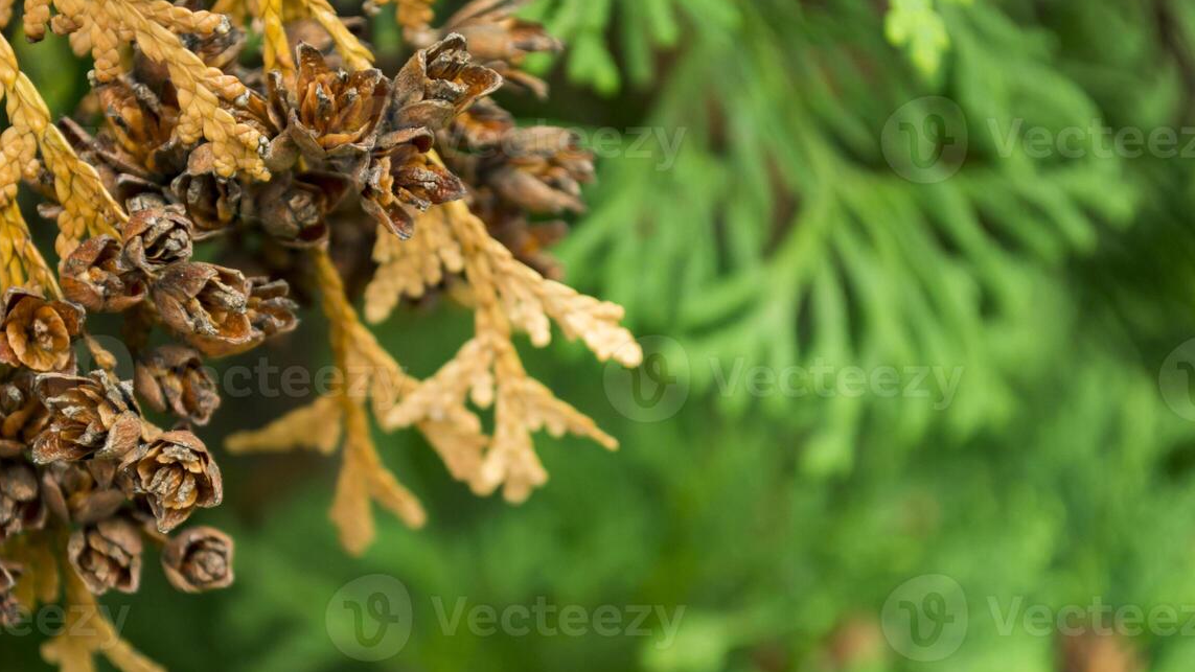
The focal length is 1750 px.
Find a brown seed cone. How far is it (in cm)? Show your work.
Location: (325, 112)
Opposite edges: (271, 142), (388, 89)
Apparent span = sqrt((388 - 271)**2 + (142 - 89)**2) = 128 px
Real span ~ 1.1 cm
Depth = focal length * real span / apparent span = 1750 * 1.1 / 128 = 15.0 cm
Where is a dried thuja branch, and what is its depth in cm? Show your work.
Location: (353, 423)
Opposite edges: (314, 255), (412, 528)
Apparent span = sqrt((412 - 314)**2 + (528 - 255)**2) = 290 px
Real span ~ 2.8 cm
Depth = focal length * real span / apparent span = 1750 * 2.8 / 290 = 16.9 cm
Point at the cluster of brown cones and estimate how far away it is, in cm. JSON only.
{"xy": [159, 304], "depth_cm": 14.6}
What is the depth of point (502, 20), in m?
0.16
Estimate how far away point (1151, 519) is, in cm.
25.1
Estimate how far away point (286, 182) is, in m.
0.15
